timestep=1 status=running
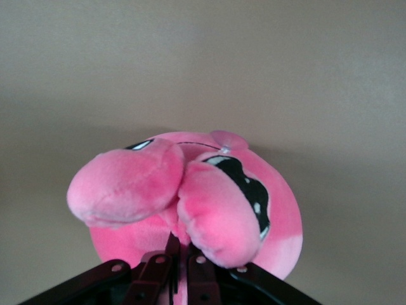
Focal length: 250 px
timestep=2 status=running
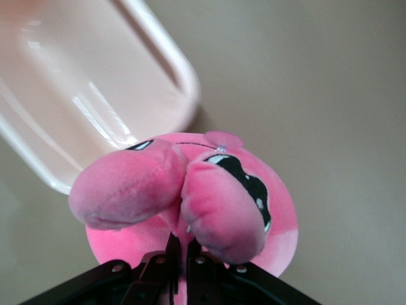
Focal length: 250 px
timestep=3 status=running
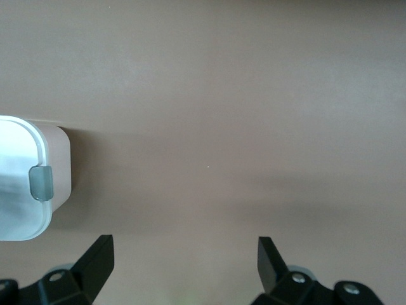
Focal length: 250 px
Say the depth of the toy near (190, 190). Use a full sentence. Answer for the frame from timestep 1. As far as I can tell, the toy near (190, 190) is 12.5 centimeters from the camera.
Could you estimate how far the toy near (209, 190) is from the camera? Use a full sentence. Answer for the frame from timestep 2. Along the camera's viewing axis, the toy near (209, 190) is 11.9 centimeters out.
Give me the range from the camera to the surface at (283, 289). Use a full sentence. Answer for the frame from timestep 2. Relative to the camera, the surface at (283, 289) sits at a depth of 9.7 centimeters.
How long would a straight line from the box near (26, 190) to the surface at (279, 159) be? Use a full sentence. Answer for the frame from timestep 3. The distance from the box near (26, 190) to the surface at (279, 159) is 53.3 centimeters.
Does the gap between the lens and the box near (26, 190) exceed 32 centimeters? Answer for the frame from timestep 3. Yes.
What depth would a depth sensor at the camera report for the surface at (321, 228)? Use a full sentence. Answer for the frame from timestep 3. Along the camera's viewing axis, the surface at (321, 228) is 62.8 centimeters out.
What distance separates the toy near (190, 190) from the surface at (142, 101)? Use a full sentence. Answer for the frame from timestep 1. The distance from the toy near (190, 190) to the surface at (142, 101) is 16.2 centimeters.
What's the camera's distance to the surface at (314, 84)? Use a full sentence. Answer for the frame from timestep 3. The picture puts the surface at (314, 84) at a depth of 57.2 centimeters.
